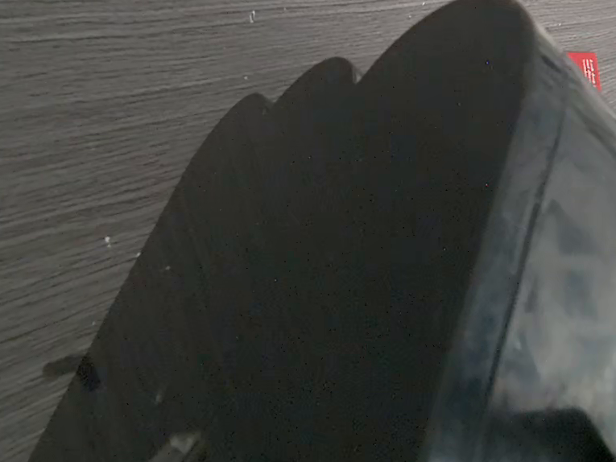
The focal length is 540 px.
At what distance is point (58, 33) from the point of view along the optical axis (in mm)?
218

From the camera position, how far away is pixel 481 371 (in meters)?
0.073

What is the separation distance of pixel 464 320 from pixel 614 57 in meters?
0.443

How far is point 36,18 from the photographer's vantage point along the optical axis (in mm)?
215

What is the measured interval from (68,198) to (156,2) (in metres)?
0.084

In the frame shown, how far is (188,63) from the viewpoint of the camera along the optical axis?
24.2 centimetres

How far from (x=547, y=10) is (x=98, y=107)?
31.5 cm

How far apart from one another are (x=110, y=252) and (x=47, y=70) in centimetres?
6.8

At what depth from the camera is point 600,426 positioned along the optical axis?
3.32 inches

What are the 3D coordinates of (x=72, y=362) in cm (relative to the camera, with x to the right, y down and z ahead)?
(-8.2, 4.3, 22.3)

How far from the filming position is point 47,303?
0.219 m

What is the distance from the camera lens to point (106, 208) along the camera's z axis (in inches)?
8.96

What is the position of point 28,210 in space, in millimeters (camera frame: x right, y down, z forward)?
(-97, -9, 215)

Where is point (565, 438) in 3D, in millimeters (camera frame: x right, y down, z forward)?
(39, 29, 80)

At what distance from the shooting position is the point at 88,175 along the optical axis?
22.4cm

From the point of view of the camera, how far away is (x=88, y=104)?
0.735ft

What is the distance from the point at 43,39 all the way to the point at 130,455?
0.497ft
